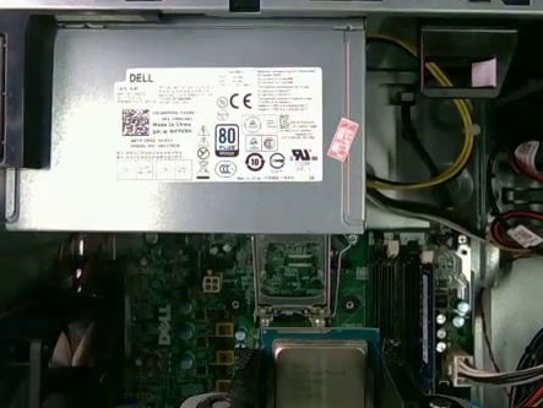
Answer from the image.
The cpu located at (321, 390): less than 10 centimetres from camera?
no
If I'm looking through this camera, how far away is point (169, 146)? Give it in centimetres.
It's 18.1 centimetres away.
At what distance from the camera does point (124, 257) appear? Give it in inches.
Around 12.4 inches.
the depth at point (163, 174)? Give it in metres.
Its depth is about 0.181 metres.
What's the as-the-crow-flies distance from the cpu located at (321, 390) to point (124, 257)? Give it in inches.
Somewhere around 7.7 inches.
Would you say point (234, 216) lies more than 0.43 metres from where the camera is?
no
